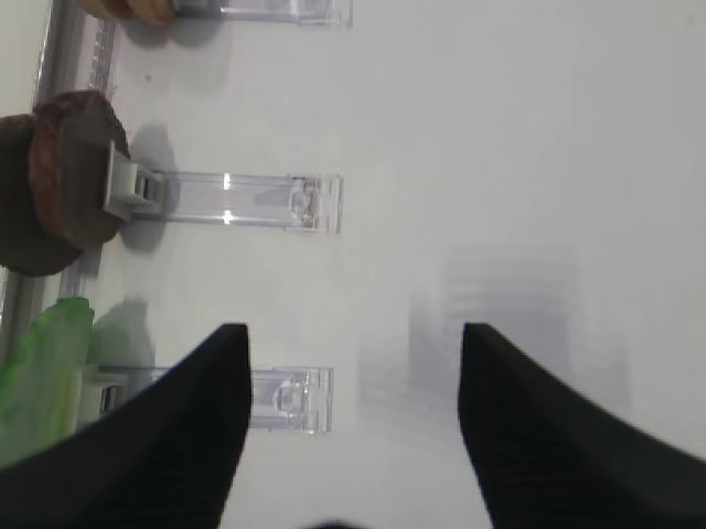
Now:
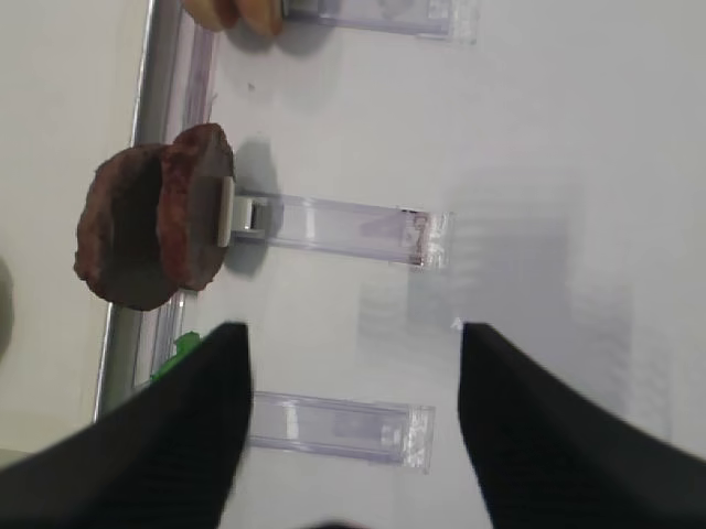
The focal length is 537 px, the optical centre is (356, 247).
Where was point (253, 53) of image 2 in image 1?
[150, 48]
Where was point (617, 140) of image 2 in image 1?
[487, 105]
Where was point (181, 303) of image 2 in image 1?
[81, 281]
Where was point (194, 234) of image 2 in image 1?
[67, 184]
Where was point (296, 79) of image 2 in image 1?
[190, 69]
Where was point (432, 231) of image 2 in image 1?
[323, 196]
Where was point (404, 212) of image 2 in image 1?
[294, 179]
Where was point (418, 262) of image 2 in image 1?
[310, 226]
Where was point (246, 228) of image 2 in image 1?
[133, 194]
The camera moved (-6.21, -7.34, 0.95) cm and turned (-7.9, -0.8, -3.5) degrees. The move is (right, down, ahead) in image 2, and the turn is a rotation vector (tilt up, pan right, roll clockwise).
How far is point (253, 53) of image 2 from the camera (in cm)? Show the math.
Match in image 1: (150, 48)
Lens distortion: small
Without the rotation = (150, 48) rotated by (7.9, 0.8, 3.5) degrees = (161, -53)
Parallax in y = -53 - 53 = -106 px
Pixels from centre = -53 - 247 = -300 px
Depth = (focal length * move down - pixels from centre * move ahead) / parallax = (537 * (-7.34) - (-300) * 0.95) / (-106) = (-3941.58 - (-285)) / (-106) = -3656.58 / (-106) = 34.5 cm
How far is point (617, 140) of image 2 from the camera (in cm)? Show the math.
Match in image 1: (487, 105)
Lens distortion: small
Without the rotation = (487, 105) rotated by (7.9, 0.8, 3.5) degrees = (513, 31)
Parallax in y = 31 - 140 = -109 px
Pixels from centre = 31 - 247 = -216 px
Depth = (focal length * move down - pixels from centre * move ahead) / parallax = (537 * (-7.34) - (-216) * 0.95) / (-109) = (-3941.58 - (-205.2)) / (-109) = -3736.38 / (-109) = 34.3 cm
